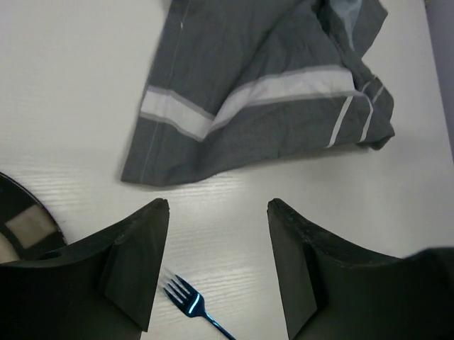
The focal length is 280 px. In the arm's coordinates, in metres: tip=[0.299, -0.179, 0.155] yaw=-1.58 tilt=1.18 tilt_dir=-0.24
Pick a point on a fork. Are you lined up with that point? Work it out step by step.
Fork: at (189, 301)
Spot straight below the gripper: (151, 219)
Error right in the image ~ 0.043 m
Error up in the image ~ -0.081 m
Image right, in the arm's axes = (cos(yaw), sin(yaw)) = (cos(-1.58), sin(-1.58)) = (-0.009, -1.000)
Image up, in the arm's axes = (-sin(yaw), cos(yaw)) = (1.000, -0.009)
Move = error right * image right + error up * image up = 0.043 * (-0.009, -1.000) + (-0.081) * (1.000, -0.009) = (-0.081, -0.042) m
New position = tip + move = (0.299, -0.179) + (-0.081, -0.042) = (0.218, -0.221) m
Distance to move = sqrt((-0.081)**2 + (-0.042)**2) = 0.091 m
Lined up (within 0.02 m)? 0.091 >= 0.02, so no
